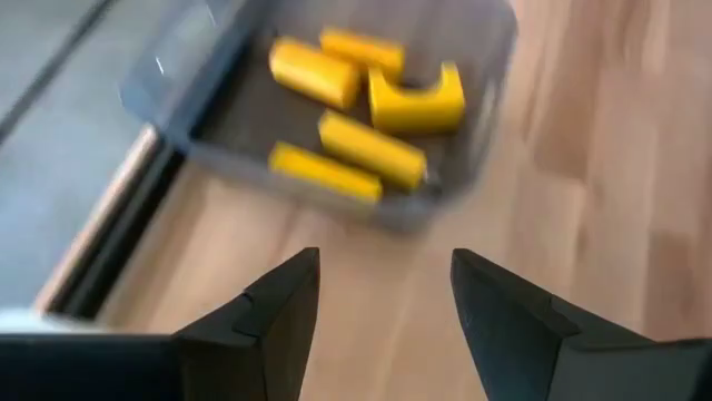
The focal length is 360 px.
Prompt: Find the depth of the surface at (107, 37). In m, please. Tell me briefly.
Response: The scene depth at the surface at (107, 37) is 1.512 m.

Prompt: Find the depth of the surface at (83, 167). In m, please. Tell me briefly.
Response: The scene depth at the surface at (83, 167) is 1.276 m.

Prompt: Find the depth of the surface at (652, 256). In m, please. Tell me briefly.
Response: The scene depth at the surface at (652, 256) is 0.230 m.

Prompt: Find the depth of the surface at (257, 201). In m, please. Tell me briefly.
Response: The scene depth at the surface at (257, 201) is 0.252 m.

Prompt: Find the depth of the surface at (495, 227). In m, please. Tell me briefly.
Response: The scene depth at the surface at (495, 227) is 0.240 m.

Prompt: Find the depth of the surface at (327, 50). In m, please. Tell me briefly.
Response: The scene depth at the surface at (327, 50) is 0.263 m.

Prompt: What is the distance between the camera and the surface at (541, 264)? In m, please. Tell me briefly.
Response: The scene depth at the surface at (541, 264) is 0.230 m.

